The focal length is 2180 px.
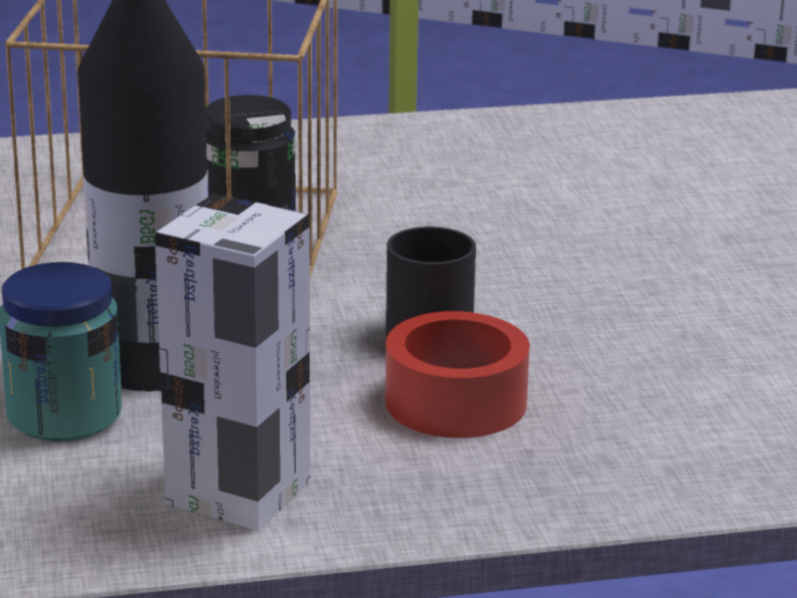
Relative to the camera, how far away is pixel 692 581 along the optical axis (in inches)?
114.49

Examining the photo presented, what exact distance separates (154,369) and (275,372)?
21.1 centimetres

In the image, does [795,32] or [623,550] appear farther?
[795,32]

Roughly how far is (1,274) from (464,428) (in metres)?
0.445

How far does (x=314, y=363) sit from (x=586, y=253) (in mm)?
295

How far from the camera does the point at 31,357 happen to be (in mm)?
1482

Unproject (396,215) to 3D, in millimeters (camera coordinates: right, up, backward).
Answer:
(-2, 71, -1867)

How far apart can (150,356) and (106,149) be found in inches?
6.31

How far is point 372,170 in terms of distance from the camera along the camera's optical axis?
6.412 ft

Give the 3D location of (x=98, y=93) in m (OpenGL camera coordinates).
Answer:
(-0.205, 0.140, -1.488)

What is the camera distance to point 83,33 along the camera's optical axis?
15.817 feet

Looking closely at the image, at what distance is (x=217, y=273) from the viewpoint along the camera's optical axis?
1.345 metres

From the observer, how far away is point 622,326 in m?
1.686

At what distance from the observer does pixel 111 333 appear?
1.501 meters

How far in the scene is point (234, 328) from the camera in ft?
4.450

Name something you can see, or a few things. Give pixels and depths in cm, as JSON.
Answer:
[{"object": "jar", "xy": [60, 351], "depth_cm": 147.8}]

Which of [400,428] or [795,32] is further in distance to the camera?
[795,32]

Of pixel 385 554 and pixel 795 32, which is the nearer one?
pixel 385 554
